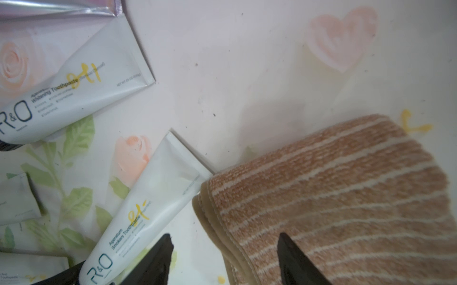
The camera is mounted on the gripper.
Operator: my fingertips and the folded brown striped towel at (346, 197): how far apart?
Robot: 3.1 inches
